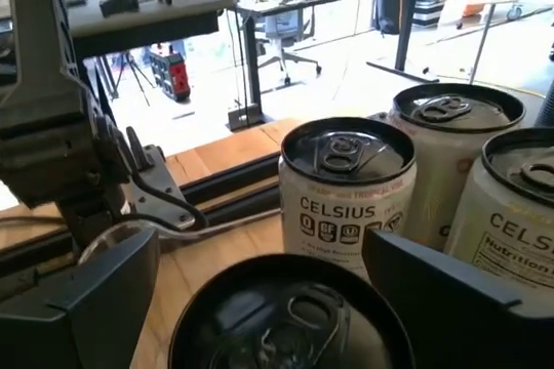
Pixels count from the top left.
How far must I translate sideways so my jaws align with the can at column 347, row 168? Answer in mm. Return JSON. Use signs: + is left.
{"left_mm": -51}

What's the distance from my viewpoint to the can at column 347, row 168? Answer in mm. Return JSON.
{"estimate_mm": 184}

